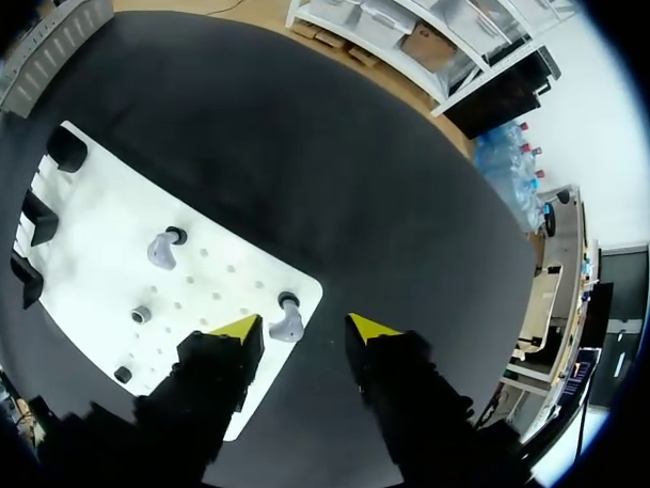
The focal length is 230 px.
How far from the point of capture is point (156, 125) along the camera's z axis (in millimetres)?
117

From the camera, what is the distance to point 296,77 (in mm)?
151

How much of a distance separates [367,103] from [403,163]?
0.064 meters

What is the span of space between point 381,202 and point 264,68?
0.494 feet

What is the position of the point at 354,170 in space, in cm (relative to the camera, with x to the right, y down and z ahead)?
(2.3, -5.5, 16.1)

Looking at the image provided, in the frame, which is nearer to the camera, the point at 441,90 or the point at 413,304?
the point at 413,304

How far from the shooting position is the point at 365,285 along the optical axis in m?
0.160

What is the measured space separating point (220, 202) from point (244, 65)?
0.410ft

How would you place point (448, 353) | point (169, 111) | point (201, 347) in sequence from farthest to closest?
point (448, 353) > point (169, 111) > point (201, 347)

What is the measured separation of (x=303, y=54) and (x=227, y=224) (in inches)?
6.71

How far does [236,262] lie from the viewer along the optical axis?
0.423ft

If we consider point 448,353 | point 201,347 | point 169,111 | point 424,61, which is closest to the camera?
point 201,347

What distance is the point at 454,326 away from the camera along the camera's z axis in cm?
18.9

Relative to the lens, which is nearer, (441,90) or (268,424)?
(268,424)

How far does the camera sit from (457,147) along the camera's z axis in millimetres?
206

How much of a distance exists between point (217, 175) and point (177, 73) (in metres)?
0.116

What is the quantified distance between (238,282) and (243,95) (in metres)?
0.138

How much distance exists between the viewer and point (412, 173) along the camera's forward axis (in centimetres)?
17.8

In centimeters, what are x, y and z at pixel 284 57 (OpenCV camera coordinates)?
(-3.4, -16.8, 14.9)

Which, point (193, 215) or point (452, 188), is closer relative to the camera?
point (193, 215)

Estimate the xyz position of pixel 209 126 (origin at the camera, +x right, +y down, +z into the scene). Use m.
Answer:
(-0.081, -0.084, 0.130)

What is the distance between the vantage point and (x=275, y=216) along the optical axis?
0.468 ft

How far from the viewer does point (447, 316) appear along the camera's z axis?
0.610 ft
